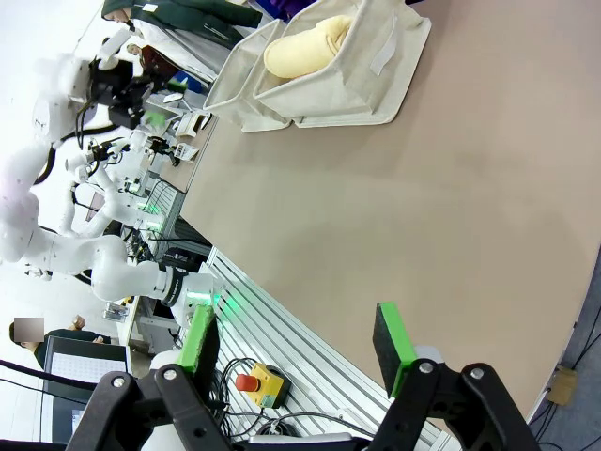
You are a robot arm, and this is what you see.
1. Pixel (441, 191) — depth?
About 37.6 centimetres
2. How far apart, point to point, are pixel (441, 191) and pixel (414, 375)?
About 32.5 centimetres
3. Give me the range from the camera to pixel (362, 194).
About 48.0 centimetres
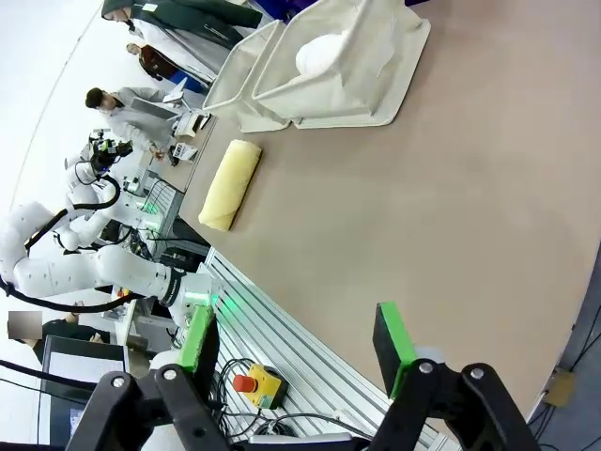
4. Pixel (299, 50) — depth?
About 64.0 centimetres
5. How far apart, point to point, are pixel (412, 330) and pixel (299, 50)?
About 58.1 centimetres
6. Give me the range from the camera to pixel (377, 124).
About 48.5 centimetres
